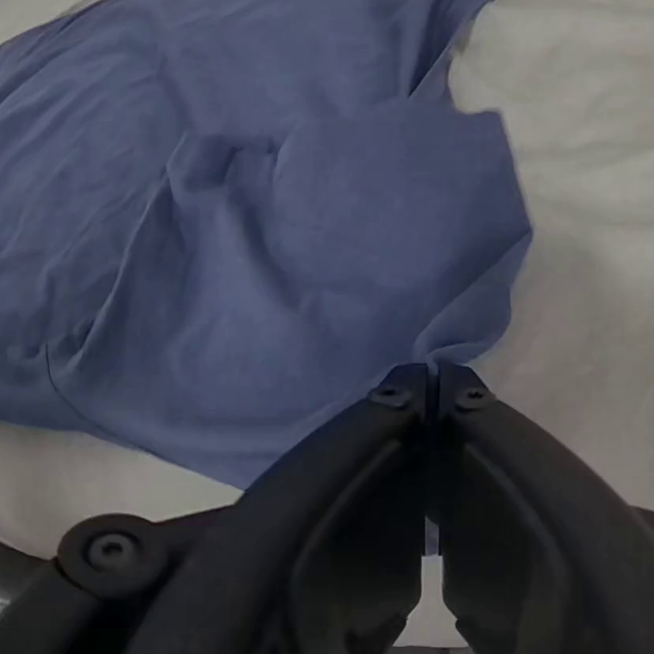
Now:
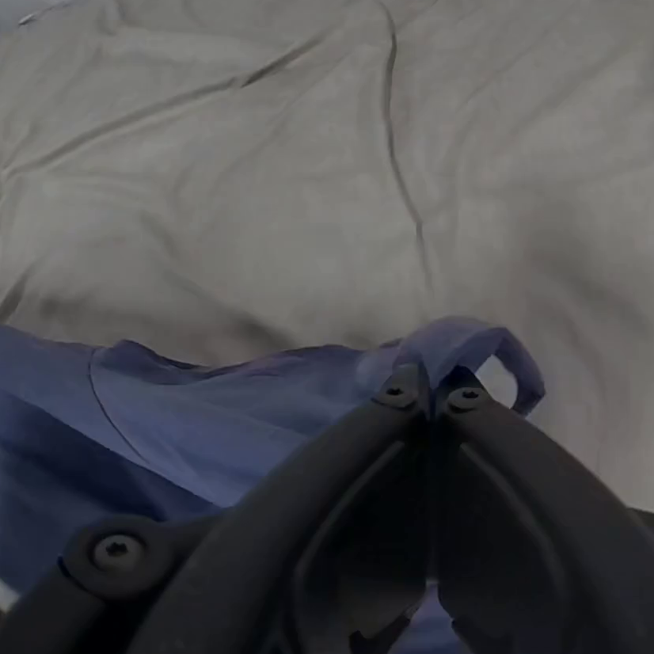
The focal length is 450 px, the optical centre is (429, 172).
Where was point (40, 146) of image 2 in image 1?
[47, 16]
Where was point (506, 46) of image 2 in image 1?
out of view
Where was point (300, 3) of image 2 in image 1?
out of view
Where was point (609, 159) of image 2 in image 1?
out of view
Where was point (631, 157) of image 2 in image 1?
out of view
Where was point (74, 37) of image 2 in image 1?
out of view
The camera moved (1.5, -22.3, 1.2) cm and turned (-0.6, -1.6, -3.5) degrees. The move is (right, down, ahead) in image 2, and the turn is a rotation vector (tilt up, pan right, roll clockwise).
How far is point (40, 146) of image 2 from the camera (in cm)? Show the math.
Same point in image 1: (47, 16)
Lens distortion: too large to triangulate
Depth by eye ≈ 46.2 cm
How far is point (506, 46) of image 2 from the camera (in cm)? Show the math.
Same point in image 1: out of view, so can't triangulate
Depth by eye ≈ 45.6 cm
